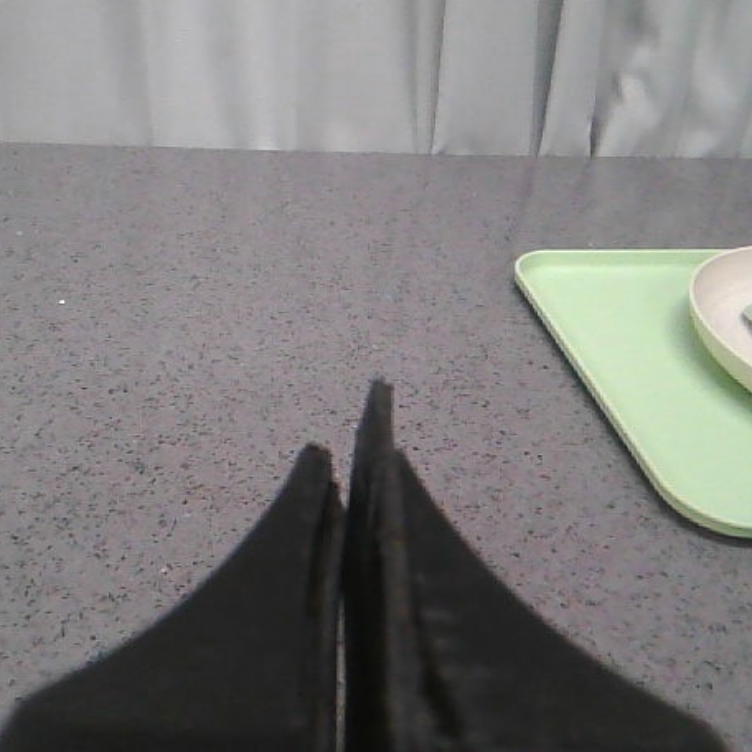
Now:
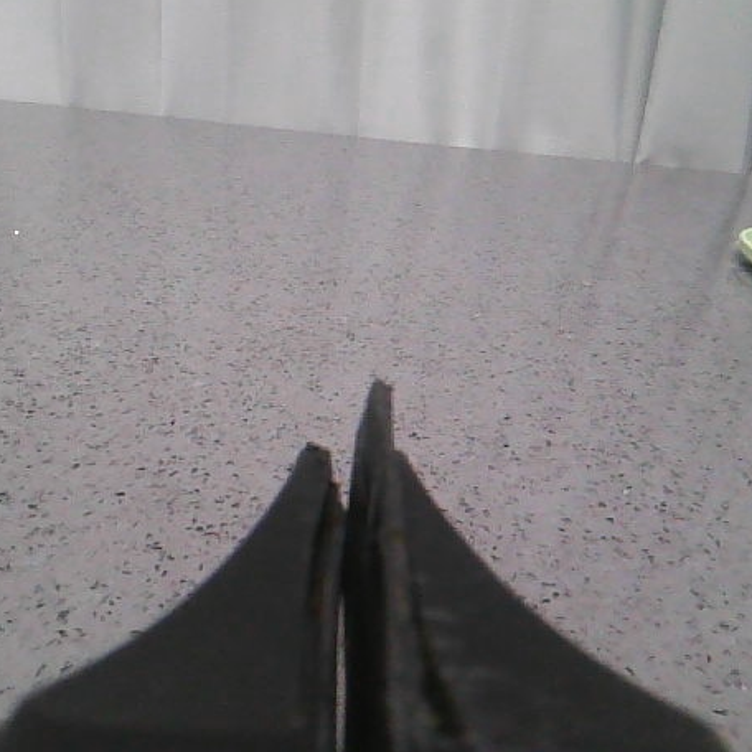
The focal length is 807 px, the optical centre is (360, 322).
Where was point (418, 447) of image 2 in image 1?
hidden
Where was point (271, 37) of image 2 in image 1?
[41, 47]
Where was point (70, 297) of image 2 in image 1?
out of view
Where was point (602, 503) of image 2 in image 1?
hidden
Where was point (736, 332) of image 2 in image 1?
[504, 391]
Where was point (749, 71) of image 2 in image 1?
[529, 60]
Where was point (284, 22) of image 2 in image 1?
[54, 31]
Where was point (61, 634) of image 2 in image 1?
out of view
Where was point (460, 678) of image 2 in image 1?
on the gripper
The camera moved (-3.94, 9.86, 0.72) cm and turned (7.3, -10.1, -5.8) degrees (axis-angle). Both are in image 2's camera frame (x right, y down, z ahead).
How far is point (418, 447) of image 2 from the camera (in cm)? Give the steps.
In image 1: hidden, so can't triangulate
Depth ≈ 28.3 cm
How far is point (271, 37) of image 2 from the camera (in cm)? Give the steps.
In image 1: (41, 47)
Lens distortion: small
Without the rotation = (41, 47) rotated by (-7.3, 10.1, 5.8) degrees = (226, 147)
Parallax in y = 147 - 37 = 110 px
Pixels from centre = 147 - 322 = -175 px
Depth = (focal length · move down - pixels from centre · move ahead) / parallax = (807 · 9.86 - (-175) · 0.72) / 110 = (7957.02 - (-126)) / 110 = 8083.02 / 110 = 73.5 cm
